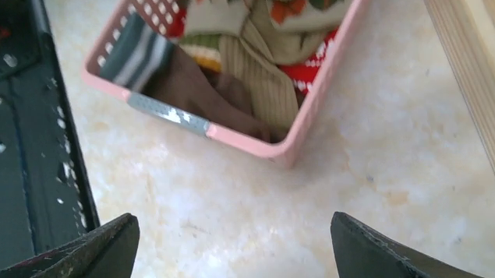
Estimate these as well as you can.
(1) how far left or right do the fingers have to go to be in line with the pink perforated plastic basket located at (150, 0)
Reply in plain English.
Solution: Roughly 8.9 cm to the left for the pink perforated plastic basket located at (150, 0).
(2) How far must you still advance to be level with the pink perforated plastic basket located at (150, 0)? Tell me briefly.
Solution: Roughly 27.2 cm ahead of the tips.
